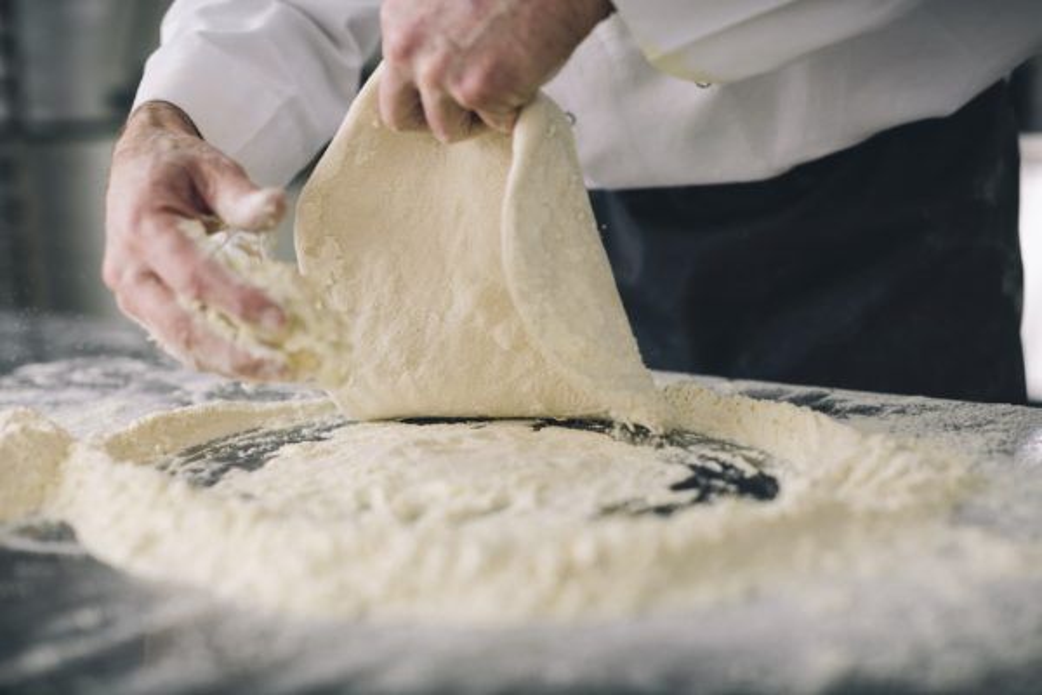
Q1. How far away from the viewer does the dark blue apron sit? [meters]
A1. 1.108 metres

